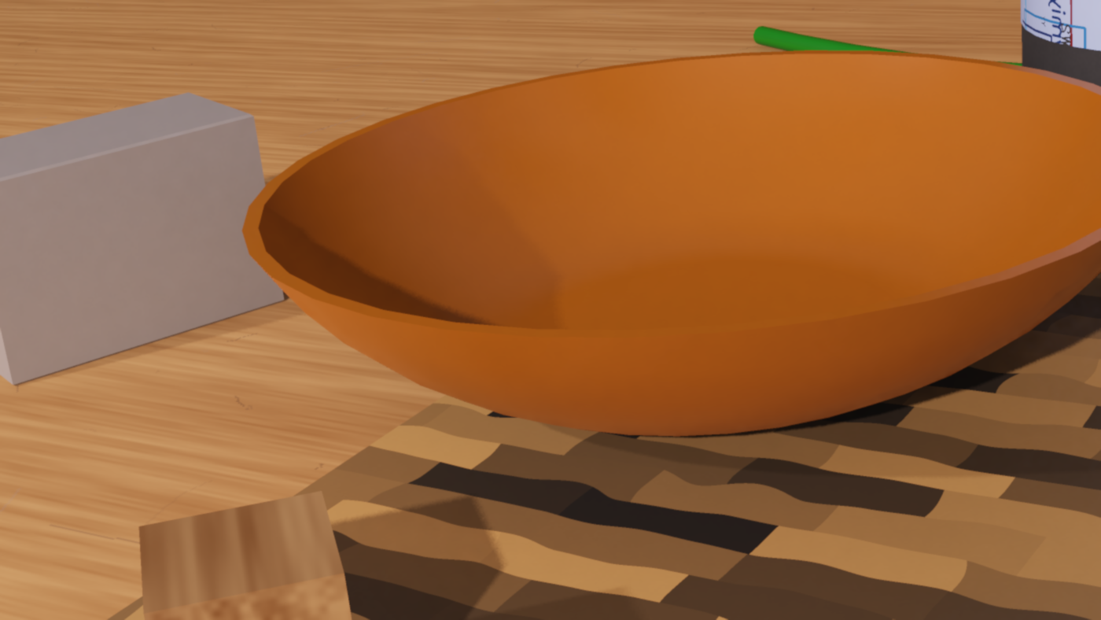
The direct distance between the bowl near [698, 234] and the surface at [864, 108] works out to 0.047 meters.
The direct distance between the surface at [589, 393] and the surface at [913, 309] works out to 0.051 meters.
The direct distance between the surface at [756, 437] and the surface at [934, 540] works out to 0.048 meters.
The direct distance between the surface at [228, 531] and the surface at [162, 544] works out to 0.009 meters.
